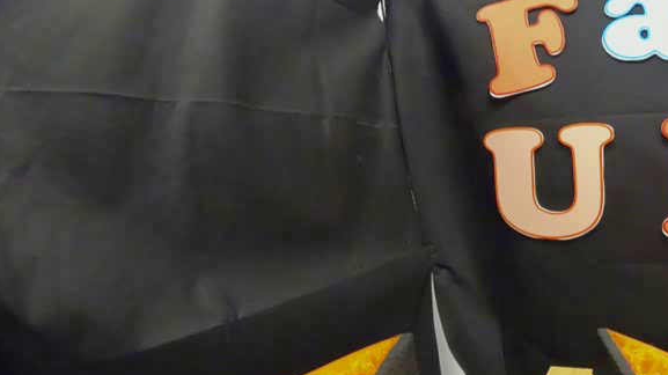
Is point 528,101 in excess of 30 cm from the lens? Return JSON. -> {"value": true}
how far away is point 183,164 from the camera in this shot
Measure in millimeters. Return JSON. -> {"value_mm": 546}
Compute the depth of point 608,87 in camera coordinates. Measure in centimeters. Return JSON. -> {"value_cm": 63.6}
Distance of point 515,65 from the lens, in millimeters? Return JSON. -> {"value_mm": 810}
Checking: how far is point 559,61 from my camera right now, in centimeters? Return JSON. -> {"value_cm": 72.2}
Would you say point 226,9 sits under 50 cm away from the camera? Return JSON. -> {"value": false}
